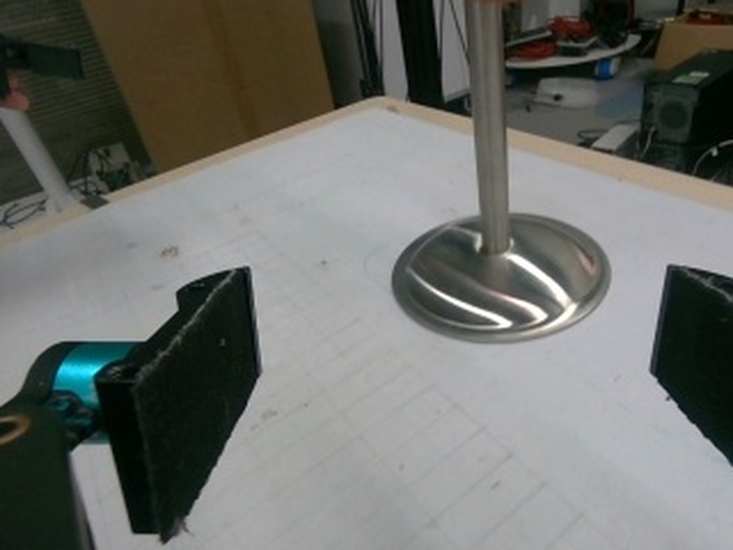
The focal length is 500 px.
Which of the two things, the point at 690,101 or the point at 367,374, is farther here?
the point at 690,101

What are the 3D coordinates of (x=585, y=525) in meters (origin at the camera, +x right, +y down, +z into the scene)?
(0.088, 0.101, 0.194)

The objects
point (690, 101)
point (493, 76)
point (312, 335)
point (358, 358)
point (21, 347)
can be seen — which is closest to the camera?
point (493, 76)

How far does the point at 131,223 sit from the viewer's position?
1.737 feet

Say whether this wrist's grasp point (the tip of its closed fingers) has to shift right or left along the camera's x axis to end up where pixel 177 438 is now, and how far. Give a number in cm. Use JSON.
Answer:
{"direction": "left", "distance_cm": 4.3}

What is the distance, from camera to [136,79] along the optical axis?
1728mm

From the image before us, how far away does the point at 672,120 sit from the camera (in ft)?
4.60

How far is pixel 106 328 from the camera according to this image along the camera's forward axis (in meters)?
0.38

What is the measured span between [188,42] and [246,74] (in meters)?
0.21

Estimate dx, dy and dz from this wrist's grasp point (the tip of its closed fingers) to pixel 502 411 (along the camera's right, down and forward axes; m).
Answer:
(0.052, 0.063, 0.136)

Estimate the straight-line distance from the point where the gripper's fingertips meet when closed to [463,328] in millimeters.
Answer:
192

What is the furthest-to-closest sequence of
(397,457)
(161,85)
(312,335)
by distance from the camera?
(161,85), (312,335), (397,457)

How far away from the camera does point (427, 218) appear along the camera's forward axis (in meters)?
0.42

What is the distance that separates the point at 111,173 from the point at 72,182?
0.42 meters

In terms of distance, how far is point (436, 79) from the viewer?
1469 millimetres

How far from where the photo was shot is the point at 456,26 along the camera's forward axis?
1.73 metres

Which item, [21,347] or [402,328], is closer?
[402,328]

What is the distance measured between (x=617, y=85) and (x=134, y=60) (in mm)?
2177

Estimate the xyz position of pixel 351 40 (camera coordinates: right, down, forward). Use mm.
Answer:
(-60, -1010, 2144)

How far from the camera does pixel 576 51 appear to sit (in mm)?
2498

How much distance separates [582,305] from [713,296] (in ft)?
0.74

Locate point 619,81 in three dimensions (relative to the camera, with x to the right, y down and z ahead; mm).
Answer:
(1314, -1005, 2479)

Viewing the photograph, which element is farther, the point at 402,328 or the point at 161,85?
the point at 161,85

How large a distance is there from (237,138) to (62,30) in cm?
97.8

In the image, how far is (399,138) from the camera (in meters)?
0.58

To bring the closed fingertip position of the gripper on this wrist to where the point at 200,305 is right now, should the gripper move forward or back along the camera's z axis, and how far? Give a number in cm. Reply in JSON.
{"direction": "back", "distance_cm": 3.1}

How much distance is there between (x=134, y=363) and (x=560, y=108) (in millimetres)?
2584
